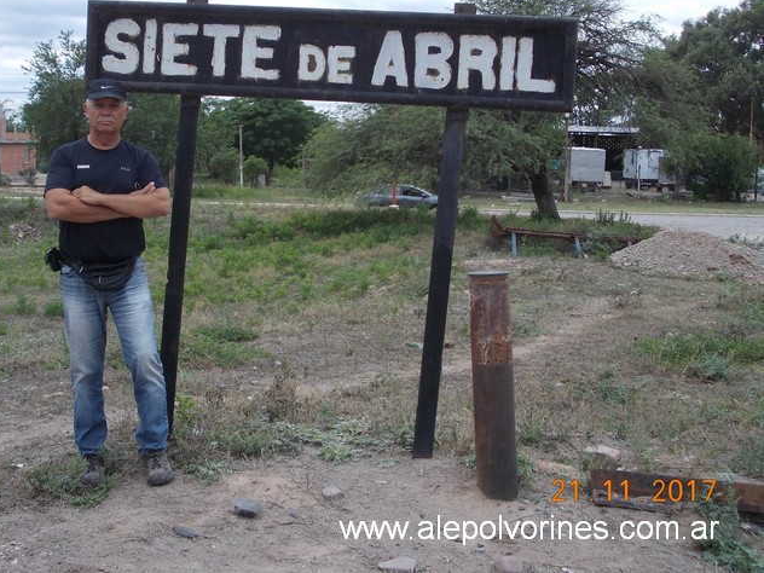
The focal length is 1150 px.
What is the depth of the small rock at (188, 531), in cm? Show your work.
Endpoints: (172, 529), (200, 535)
Actual size ≈ 10.9 cm
Size in the image = √((200 − 172)² + (535 − 529)²) = 29 px
Distance = focal length × actual size / size in the image = 1150 × 10.9 / 29 = 432.2 cm
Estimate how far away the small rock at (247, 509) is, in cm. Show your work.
Endpoints: (233, 509), (261, 509)
Actual size ≈ 11.6 cm
Size in the image = 261 − 233 = 28 px
Distance = focal length × actual size / size in the image = 1150 × 11.6 / 28 = 476.4 cm
